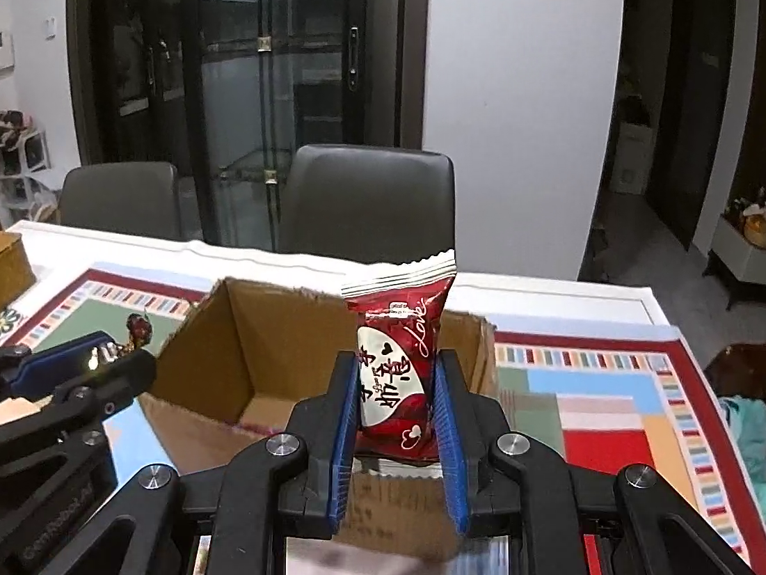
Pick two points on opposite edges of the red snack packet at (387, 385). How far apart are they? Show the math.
Actual size: about 5.2 cm
Edge pixels: (381, 454), (400, 265)
Size in the image = sqrt((400 - 381)^2 + (454 - 265)^2) = 190 px
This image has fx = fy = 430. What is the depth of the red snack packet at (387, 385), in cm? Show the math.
Distance from the camera = focal length * actual size / size in the image = 430 * 5.2 / 190 = 11.8 cm
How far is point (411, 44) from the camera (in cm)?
119.2
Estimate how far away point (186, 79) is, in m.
1.439
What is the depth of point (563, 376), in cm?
46.8
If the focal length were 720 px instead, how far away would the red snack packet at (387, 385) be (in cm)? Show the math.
Distance from the camera = focal length * actual size / size in the image = 720 * 5.2 / 190 = 19.7 cm
